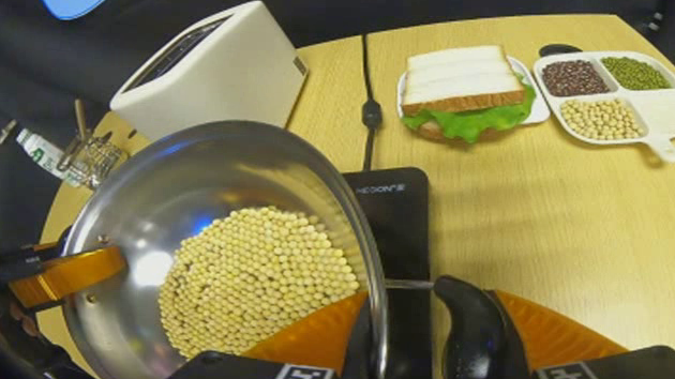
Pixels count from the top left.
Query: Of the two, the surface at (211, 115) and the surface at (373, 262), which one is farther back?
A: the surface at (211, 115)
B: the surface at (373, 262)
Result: A
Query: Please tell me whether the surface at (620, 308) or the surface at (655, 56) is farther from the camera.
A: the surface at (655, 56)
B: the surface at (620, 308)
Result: A
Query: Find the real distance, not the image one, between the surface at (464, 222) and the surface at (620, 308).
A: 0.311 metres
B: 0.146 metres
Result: B
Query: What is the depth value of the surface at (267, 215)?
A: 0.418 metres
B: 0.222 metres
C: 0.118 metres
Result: B
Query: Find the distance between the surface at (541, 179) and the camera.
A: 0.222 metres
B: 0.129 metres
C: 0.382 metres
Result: A
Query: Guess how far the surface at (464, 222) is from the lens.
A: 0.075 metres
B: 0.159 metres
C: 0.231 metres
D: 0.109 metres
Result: C
